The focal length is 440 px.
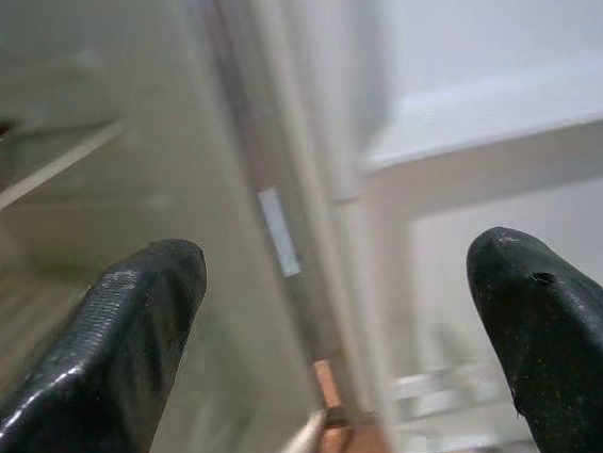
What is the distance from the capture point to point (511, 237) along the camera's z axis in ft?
0.301

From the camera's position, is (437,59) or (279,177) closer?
(437,59)

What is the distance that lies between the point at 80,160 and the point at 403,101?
281mm

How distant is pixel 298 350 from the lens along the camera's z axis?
46.9 centimetres

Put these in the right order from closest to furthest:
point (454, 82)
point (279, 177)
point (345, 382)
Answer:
point (454, 82) < point (279, 177) < point (345, 382)

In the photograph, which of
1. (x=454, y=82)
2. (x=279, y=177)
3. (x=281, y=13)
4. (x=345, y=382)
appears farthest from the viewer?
(x=345, y=382)

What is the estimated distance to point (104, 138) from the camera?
36.3 cm

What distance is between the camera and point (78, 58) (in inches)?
12.77

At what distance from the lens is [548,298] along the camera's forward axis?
0.070 m

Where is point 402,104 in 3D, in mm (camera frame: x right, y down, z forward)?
(66, -80, 287)

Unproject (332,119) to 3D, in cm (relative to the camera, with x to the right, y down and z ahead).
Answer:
(1.8, -6.1, 25.1)

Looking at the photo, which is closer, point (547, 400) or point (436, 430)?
point (547, 400)

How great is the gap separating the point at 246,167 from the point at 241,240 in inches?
2.80

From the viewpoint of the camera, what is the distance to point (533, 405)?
0.077m

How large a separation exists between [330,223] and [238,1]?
171 mm

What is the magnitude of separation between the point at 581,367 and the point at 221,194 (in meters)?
0.326

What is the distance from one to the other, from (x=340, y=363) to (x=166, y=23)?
370 millimetres

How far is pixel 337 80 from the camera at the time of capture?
25.6cm

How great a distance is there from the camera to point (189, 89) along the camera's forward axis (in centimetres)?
31.1

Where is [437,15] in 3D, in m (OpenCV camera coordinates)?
(0.083, -0.129, 0.266)

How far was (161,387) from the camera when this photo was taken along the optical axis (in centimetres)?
7.8

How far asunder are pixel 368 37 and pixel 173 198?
0.705 ft

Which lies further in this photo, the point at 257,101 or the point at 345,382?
the point at 345,382
